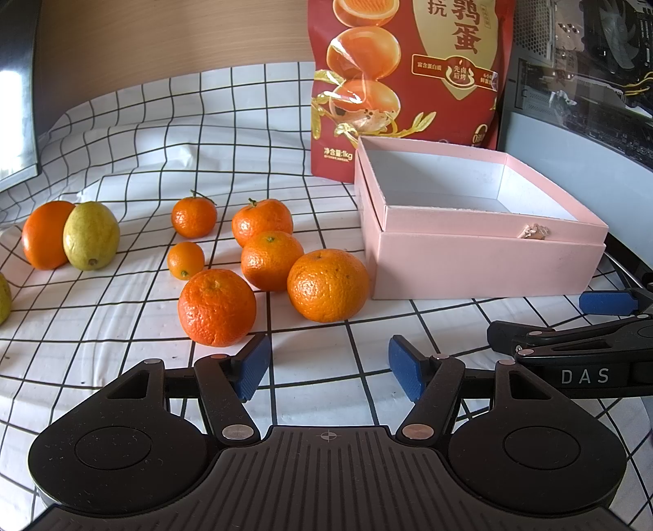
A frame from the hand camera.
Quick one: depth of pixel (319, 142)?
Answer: 37.9 cm
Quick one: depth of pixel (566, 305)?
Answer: 19.6 cm
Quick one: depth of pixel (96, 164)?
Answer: 33.7 cm
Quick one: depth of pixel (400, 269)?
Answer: 18.9 cm
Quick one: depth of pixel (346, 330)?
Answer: 18.5 cm
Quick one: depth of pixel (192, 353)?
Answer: 16.6 cm
